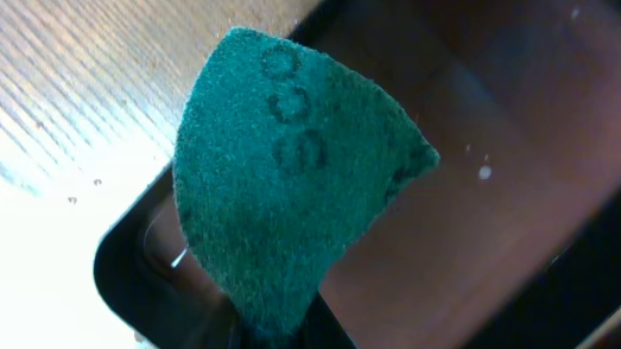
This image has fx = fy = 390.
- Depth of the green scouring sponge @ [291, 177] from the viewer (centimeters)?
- About 7.7 centimeters.
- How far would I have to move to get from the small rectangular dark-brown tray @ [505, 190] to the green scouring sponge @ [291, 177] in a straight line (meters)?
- About 0.172 meters.
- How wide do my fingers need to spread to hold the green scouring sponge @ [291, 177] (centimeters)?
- About 4.6 centimeters.
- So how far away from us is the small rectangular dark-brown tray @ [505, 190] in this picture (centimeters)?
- About 20.1 centimeters.
